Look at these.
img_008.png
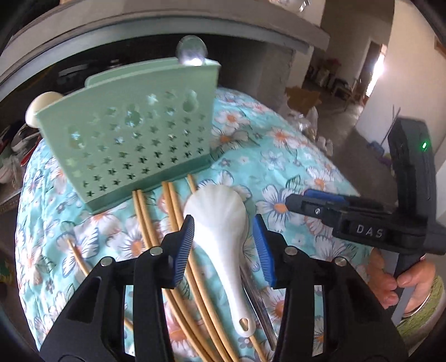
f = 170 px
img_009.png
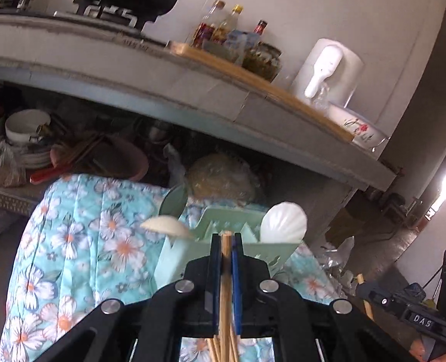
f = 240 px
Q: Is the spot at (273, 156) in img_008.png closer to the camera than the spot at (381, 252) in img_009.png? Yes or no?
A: Yes.
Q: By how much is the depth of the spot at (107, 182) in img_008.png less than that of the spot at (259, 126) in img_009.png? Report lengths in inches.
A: 9.7 in.
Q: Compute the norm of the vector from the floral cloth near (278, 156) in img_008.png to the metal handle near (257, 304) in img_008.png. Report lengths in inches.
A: 8.2 in.
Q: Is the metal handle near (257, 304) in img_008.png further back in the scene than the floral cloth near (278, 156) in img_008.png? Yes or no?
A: No.
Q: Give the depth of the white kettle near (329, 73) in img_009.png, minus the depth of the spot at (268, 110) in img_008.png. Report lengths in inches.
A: 11.8 in.
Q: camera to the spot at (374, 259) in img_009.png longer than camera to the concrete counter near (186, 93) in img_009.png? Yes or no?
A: Yes.
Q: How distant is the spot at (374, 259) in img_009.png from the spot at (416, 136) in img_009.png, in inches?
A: 116.9 in.
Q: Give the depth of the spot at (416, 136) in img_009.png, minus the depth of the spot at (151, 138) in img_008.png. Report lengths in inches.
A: 122.4 in.
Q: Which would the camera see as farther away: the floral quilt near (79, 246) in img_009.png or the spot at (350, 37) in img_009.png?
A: The spot at (350, 37) in img_009.png.
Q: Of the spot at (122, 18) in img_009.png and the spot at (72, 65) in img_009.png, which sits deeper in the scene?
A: The spot at (122, 18) in img_009.png.
